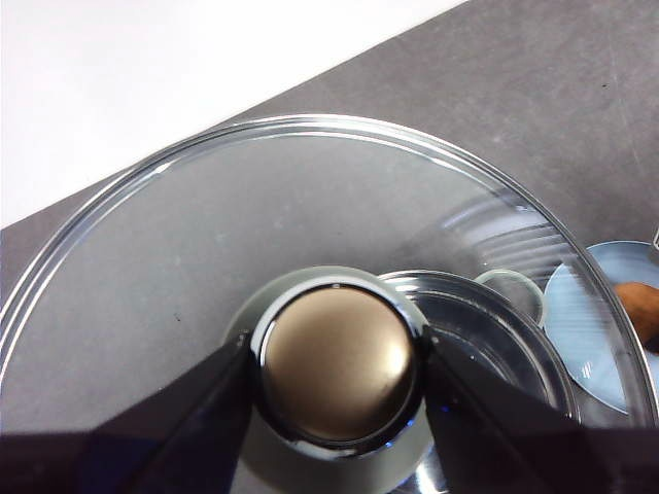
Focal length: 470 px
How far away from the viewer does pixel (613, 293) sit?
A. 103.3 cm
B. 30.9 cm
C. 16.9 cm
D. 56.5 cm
C.
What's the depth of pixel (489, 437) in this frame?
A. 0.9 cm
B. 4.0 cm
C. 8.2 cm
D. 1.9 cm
C.
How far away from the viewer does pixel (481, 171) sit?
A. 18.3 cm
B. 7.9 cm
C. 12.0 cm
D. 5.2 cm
A.
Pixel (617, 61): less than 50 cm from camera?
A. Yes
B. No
B.
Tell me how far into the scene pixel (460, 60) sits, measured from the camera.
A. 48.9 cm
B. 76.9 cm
B.
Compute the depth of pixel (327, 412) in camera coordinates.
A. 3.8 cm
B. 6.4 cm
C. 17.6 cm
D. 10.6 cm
D.
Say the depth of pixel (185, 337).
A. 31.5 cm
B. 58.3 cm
B.
